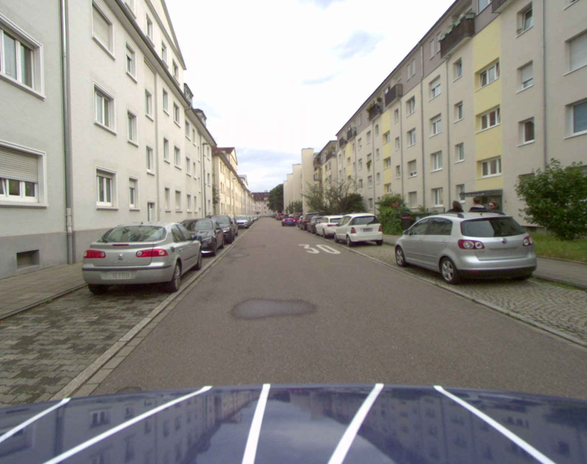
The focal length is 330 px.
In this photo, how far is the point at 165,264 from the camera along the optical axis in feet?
19.9

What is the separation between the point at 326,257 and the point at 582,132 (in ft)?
39.6

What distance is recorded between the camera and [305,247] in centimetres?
1694

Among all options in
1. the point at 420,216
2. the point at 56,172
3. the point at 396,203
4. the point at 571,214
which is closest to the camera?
the point at 56,172

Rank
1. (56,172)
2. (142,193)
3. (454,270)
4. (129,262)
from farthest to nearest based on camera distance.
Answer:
(142,193) > (56,172) > (454,270) > (129,262)

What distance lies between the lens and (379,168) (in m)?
38.5

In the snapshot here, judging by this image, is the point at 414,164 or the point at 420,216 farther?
the point at 414,164

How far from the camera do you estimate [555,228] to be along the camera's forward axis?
39.4 ft

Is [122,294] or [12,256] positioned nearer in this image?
[122,294]

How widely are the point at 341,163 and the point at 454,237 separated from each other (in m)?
50.6

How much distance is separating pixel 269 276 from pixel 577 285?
6.75 m

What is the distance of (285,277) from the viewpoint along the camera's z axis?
8986 mm

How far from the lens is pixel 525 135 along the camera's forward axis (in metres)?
17.8

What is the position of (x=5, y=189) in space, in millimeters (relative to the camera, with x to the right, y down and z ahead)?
(-7335, -1064, 7858)

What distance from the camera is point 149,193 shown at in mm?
17299

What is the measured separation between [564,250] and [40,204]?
591 inches

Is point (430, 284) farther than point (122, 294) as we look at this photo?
Yes

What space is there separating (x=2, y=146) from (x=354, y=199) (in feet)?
124

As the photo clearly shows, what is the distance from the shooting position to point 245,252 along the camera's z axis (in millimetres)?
14492

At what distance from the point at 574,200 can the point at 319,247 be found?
992 cm

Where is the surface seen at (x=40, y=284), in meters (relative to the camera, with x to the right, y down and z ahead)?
(-6.11, 1.27, 7.60)

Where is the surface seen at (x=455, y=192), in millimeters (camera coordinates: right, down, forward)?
(10947, -2707, 23707)

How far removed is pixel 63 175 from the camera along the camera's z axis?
9.76 meters
